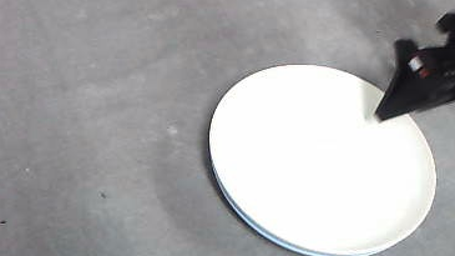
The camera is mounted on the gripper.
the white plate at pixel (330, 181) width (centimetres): 20.3
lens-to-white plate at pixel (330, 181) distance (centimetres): 50.1
